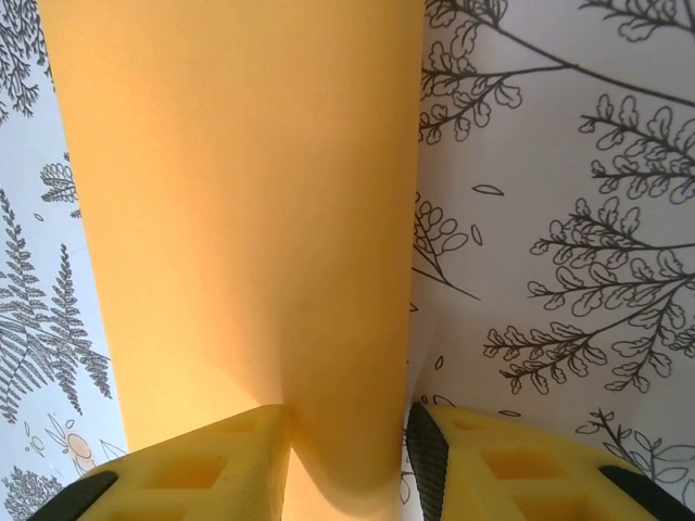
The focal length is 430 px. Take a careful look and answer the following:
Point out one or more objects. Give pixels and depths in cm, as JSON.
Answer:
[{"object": "bright-orange folded paper sheet", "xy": [239, 217], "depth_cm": 8.6}]

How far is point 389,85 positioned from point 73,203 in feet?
0.290

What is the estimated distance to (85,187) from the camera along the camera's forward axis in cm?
10.2

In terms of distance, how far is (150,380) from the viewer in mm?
117

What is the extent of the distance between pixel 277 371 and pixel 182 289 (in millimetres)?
30

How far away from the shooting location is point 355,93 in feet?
0.226

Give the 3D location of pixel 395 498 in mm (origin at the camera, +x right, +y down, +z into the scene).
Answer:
(10, 55, 97)

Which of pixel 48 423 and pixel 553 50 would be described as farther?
pixel 48 423

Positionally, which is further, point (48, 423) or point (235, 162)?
point (48, 423)

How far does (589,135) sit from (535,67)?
0.51 inches

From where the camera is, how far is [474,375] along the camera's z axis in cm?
8.3

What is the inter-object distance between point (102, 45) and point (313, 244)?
0.060 metres

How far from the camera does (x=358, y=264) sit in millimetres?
78

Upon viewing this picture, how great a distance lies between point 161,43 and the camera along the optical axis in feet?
0.262

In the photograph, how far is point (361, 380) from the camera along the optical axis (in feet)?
0.278

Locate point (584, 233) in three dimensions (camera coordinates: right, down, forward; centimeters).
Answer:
(3.8, -0.4, 6.8)

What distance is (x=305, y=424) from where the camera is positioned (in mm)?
94
